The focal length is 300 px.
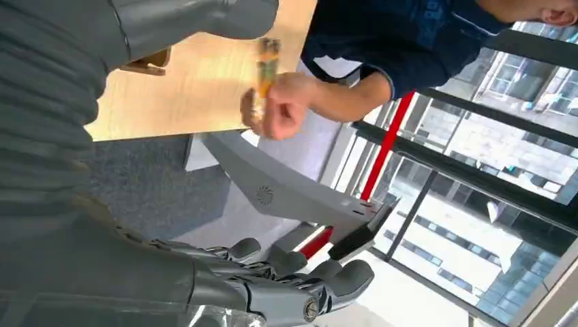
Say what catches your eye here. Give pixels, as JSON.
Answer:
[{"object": "card", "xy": [265, 65]}]

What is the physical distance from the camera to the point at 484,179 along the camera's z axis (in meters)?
2.10

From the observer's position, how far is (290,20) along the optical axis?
51.1 cm

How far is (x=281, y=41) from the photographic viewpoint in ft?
1.71

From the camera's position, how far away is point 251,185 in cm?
133.9

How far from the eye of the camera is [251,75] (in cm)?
50.4

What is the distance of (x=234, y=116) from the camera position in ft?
1.70

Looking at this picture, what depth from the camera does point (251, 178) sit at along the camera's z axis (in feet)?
4.34

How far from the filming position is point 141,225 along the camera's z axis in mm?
1515
